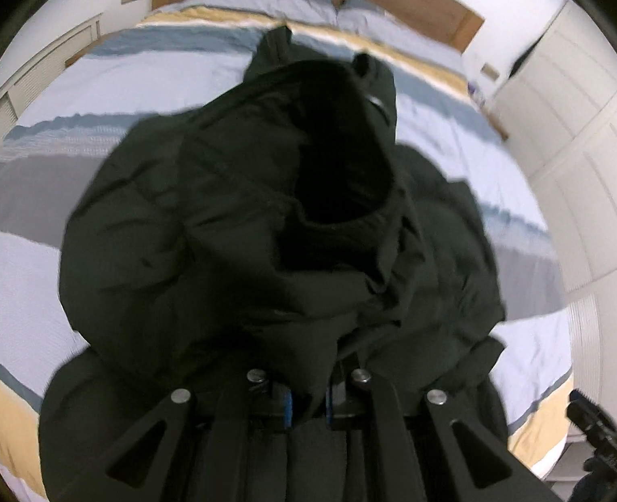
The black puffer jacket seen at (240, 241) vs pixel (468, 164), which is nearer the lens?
That's the black puffer jacket seen at (240, 241).

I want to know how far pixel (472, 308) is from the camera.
Estimated at 0.211 m.

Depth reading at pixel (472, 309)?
I'd estimate 0.210 m.

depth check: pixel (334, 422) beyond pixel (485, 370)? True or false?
False

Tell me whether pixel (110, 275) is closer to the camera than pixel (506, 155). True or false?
True

